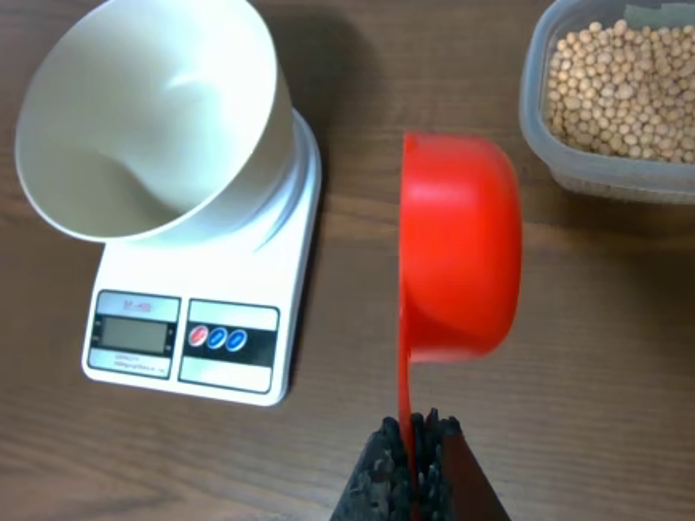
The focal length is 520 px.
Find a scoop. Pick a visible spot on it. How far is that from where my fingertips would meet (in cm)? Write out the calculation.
Where the fingertips would meet: at (399, 475), depth ≈ 9.5 cm
Scoop: at (460, 226), depth ≈ 10.9 cm
Forward = object depth - fingertip depth = 10.9 - 9.5 = 1.4 cm
Right of the fingertips ≈ 1.3 cm
Down from the fingertips ≈ -4.7 cm
Straight-line distance = sqrt(forward^2 + right^2 + down^2) = sqrt(1.4^2 + 1.3^2 + (-4.7)^2) = 5.1 cm
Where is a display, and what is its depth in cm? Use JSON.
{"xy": [130, 334], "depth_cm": 35.2}
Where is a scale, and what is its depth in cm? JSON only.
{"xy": [194, 304], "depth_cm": 34.4}
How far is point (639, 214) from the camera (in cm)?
31.9
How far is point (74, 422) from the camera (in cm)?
36.4
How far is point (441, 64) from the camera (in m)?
0.376
